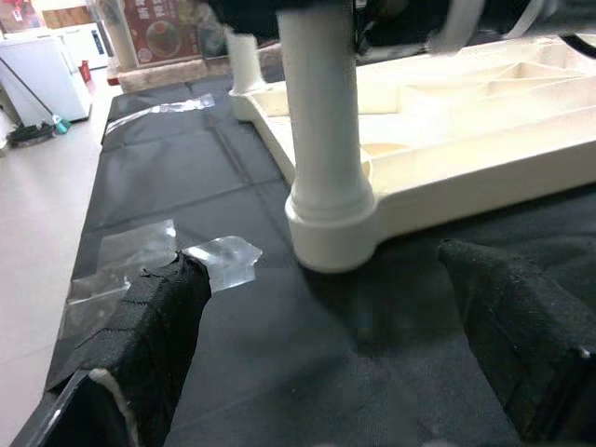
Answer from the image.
1. Which is the more distant of pixel (195, 99) and pixel (178, 39)?
pixel (178, 39)
2. Tell me the distance between pixel (178, 39) and pixel (134, 231). Use cm.
around 88.9 cm
3. Of pixel (383, 250) and pixel (134, 231), which has the smaller depth?
pixel (383, 250)
4. How far away from the viewer does pixel (547, 349) sit, in cm?
around 6.4 cm
